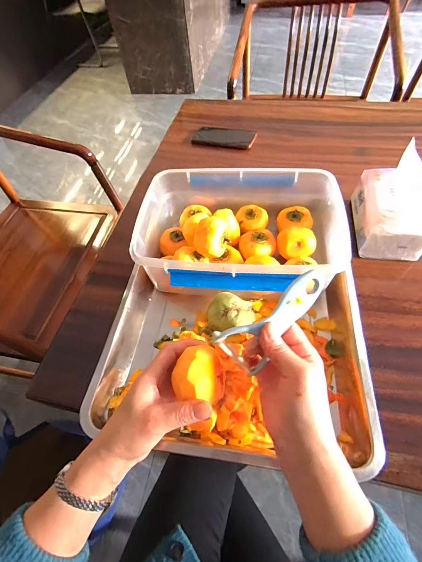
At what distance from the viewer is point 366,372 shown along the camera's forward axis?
0.343 metres

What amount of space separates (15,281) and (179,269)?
0.833m

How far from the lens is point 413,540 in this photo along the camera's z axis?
83.1cm

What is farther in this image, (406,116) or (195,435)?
(406,116)

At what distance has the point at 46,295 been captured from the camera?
0.916m

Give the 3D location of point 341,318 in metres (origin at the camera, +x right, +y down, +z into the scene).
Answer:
(0.189, 0.055, 0.409)

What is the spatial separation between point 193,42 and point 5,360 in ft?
8.373

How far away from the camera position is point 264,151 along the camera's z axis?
70.5 centimetres

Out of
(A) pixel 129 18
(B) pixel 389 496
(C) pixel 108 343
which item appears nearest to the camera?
(C) pixel 108 343

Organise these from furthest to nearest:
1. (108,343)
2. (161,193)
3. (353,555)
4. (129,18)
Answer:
(129,18) → (161,193) → (108,343) → (353,555)

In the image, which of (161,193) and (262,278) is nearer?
(262,278)

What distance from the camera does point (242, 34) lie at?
1.142m

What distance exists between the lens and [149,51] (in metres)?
2.228

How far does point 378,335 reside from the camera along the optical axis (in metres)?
0.420

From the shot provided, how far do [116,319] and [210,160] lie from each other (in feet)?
1.598

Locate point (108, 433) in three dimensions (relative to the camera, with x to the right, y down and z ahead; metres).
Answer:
(-0.094, 0.140, 0.259)

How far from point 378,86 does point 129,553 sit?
2845mm

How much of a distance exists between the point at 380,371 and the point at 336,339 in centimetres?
7.0

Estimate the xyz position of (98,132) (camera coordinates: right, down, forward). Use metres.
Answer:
(-0.902, -1.191, 2.258)

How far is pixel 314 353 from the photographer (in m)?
0.272

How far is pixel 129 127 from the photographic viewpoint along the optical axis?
242.7cm

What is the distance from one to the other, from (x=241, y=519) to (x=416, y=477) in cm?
37.2
